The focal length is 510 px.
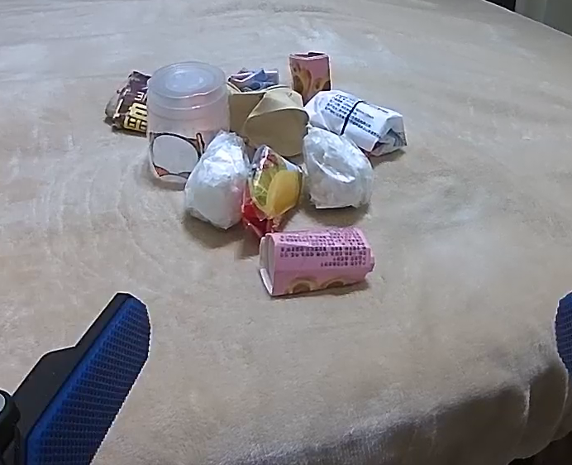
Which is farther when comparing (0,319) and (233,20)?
(233,20)

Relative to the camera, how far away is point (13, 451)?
74 mm

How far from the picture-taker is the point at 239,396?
0.829 feet

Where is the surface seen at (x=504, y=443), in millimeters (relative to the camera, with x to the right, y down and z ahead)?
(146, 153, 313)

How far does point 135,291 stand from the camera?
0.29 meters

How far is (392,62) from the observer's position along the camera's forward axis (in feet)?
2.05

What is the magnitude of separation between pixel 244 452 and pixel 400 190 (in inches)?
9.34

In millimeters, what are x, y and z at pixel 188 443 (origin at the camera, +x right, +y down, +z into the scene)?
(-49, 103, 232)

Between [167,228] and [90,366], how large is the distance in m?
0.25

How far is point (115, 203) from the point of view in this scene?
1.161 ft

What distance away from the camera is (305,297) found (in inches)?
12.10

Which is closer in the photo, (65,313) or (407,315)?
(65,313)

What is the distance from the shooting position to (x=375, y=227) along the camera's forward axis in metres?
0.36

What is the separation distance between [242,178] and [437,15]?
80.2 cm

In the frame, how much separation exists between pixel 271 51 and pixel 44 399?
1.894 feet

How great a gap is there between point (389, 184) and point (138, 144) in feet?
0.69

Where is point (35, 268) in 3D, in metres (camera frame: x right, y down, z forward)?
(-0.156, 0.027, 0.292)

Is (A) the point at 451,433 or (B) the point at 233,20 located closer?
(A) the point at 451,433

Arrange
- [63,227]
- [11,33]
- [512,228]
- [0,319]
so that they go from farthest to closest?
[11,33], [512,228], [63,227], [0,319]

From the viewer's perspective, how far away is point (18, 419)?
0.08m

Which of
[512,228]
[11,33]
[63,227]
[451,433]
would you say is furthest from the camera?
[11,33]

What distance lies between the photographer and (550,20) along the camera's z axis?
180.0 cm

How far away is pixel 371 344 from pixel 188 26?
0.55 meters
